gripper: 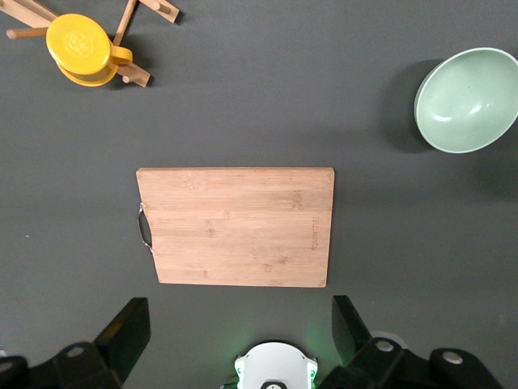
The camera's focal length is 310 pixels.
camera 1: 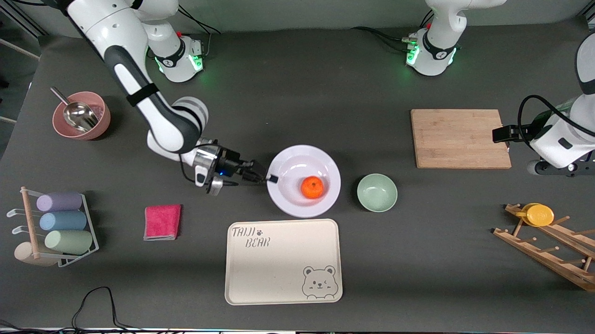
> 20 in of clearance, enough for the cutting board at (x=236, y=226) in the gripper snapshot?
yes
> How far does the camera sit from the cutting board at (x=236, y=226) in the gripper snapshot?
22.0 in
